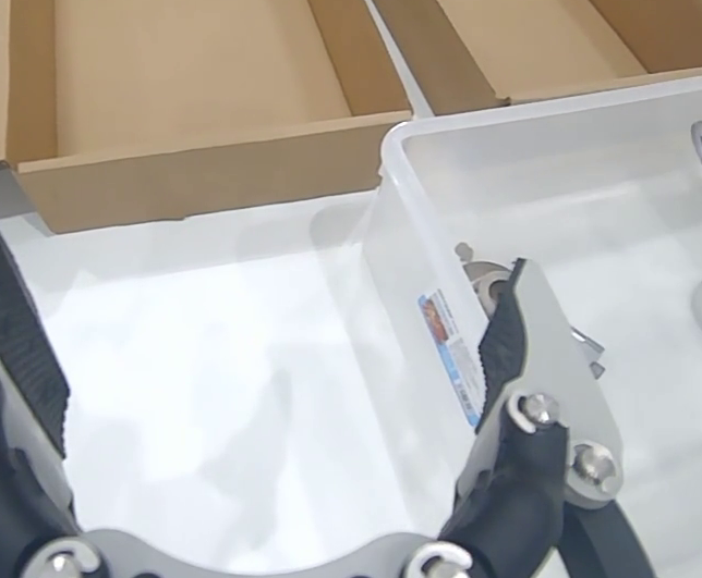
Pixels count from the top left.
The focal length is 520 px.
From the tabletop seen at 196,347 to the bin seen at 522,112 it is 8.3in.
Comparing point 171,383 with point 19,507, the nearer to the camera is point 19,507.
From the viewpoint of this photo, the tabletop seen at 196,347 is 11.0in away.
Between the bin seen at 522,112 and point 558,407, the nearer to the camera turns out to be point 558,407.
Point 510,3 and point 171,478 are 17.8in apart.
In the depth comparison of point 118,552 and point 445,282, the closer one is point 118,552.
